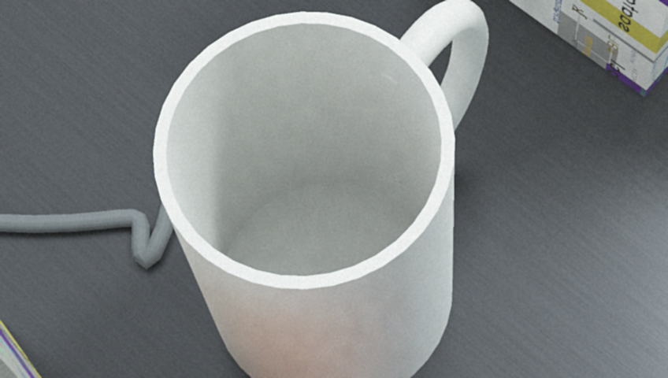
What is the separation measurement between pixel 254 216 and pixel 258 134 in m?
0.049

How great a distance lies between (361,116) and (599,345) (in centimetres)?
10.2

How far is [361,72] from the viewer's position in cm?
42.2

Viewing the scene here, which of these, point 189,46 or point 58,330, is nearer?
point 58,330

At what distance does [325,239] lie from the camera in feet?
1.613

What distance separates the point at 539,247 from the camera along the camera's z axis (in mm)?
491

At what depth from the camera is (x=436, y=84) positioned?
1.291 feet

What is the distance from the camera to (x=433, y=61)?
517 millimetres

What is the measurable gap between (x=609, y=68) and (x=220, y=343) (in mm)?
149

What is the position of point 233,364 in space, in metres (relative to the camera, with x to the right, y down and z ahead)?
(-0.030, 0.052, 0.483)

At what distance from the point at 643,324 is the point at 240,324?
130mm

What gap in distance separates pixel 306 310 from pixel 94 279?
0.124m

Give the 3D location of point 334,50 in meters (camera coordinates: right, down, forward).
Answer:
(0.000, -0.036, 0.414)

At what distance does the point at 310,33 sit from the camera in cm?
40.7

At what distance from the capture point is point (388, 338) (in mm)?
429

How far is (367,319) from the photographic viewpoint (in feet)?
1.334

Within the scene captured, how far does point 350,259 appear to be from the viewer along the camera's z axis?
1.603 feet

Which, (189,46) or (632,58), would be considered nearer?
(632,58)

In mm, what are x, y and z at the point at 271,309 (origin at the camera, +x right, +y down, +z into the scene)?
(-15, 30, 395)
